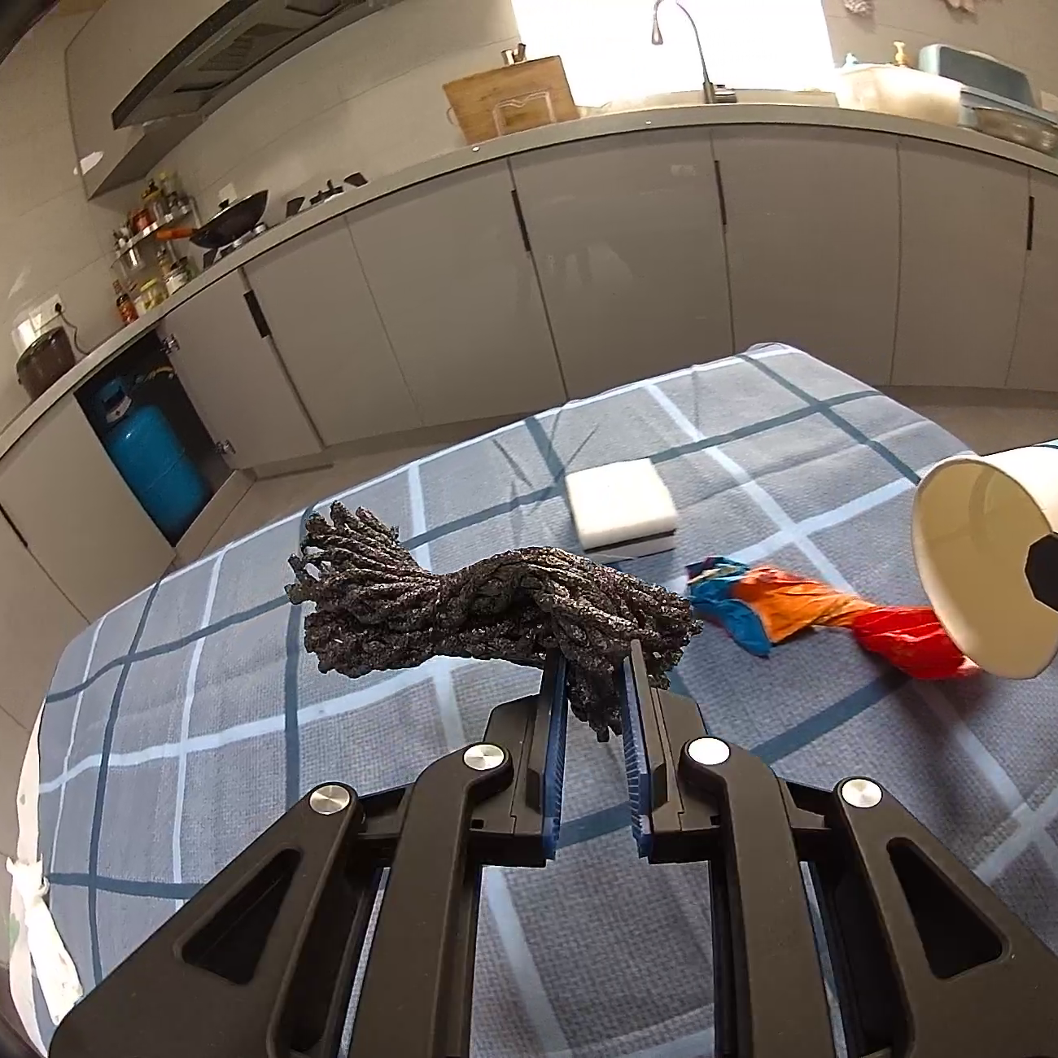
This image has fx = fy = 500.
Input: Tapping the cup on its right edge sends it which way, toward the centre or away from the centre of the image?
Output: Toward the centre
Input: To crop this photo so the white sponge block at pixel (621, 508) stays in but the cup is cut off, which side should I trim from, right or left?
Output: Right
Input: Suppose a leash fixed at the camera lets a toy go as far as the white sponge block at pixel (621, 508) at most. Could the toy get to the cup?
Output: Yes
Input: If the camera fired its flash, would the cup catch more of that light than the white sponge block at pixel (621, 508)?
Output: Yes
